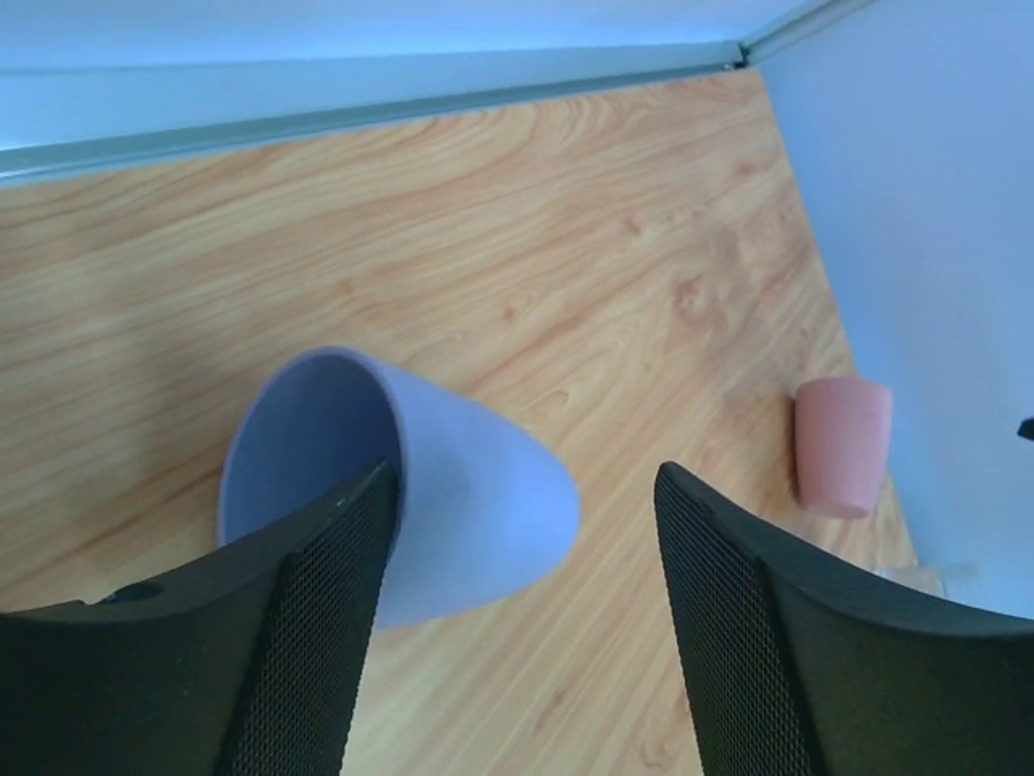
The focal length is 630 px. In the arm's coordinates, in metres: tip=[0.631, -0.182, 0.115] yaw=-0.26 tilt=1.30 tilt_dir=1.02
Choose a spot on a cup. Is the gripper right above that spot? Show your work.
Cup: at (445, 501)
Going straight down, the gripper lands at: (456, 490)
Error right in the picture ≈ -0.003 m
Error up in the picture ≈ -0.004 m
Picture right, in the arm's axes = (cos(yaw), sin(yaw)) = (cos(-0.26), sin(-0.26)) = (0.966, -0.257)
Picture up, in the arm's axes = (-sin(yaw), cos(yaw)) = (0.257, 0.966)
Move = error right × picture right + error up × picture up = -0.003 × (0.966, -0.257) + (-0.004) × (0.257, 0.966) = (-0.004, -0.003) m
Goal = tip + move = (0.631, -0.182) + (-0.004, -0.003) = (0.627, -0.185) m
Distance to move = √((-0.004)² + (-0.003)²) = 0.005 m
Lined up (within 0.02 m)? 0.005 < 0.02, so yes
